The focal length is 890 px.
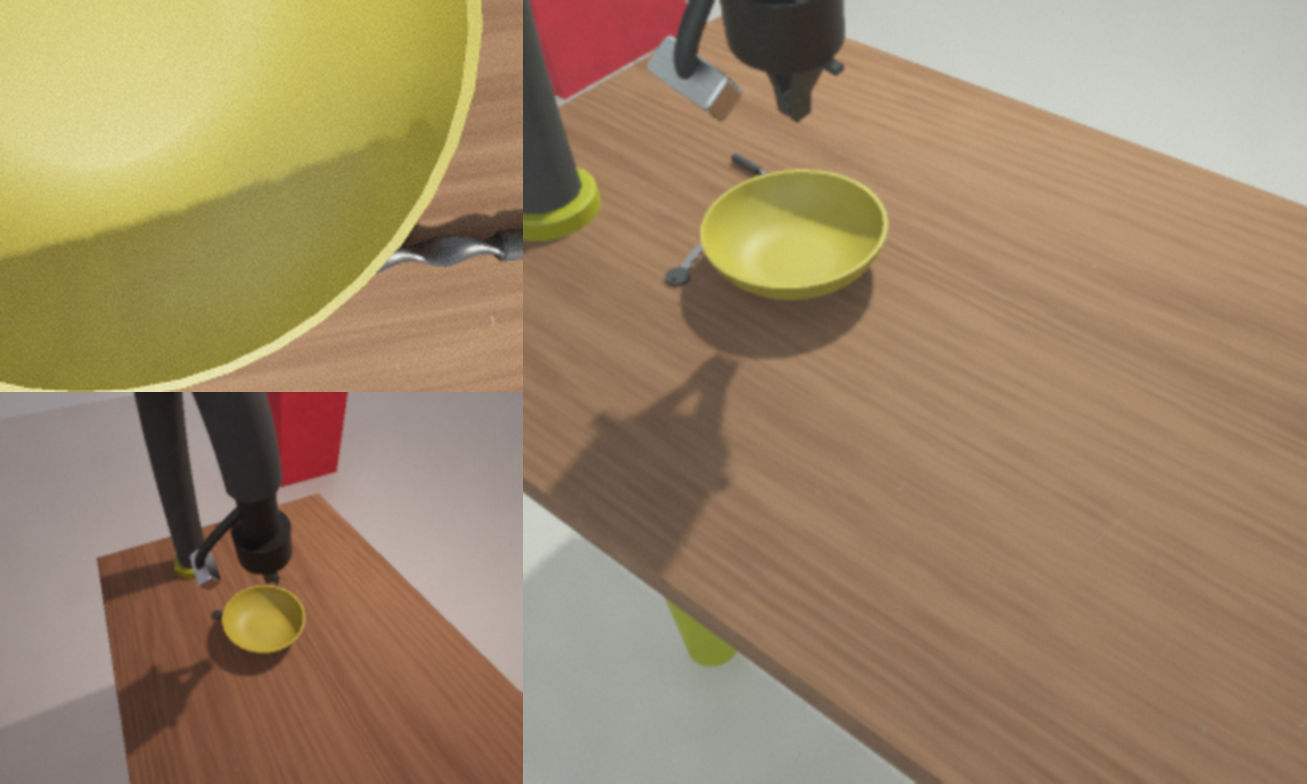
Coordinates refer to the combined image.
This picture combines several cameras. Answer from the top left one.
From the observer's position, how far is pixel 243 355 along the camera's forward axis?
22.6 centimetres

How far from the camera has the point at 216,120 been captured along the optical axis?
0.233 metres

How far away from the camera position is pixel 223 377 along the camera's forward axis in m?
0.284

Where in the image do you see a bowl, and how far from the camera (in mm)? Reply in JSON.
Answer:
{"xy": [98, 80], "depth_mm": 219}

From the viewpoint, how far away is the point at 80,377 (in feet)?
0.722
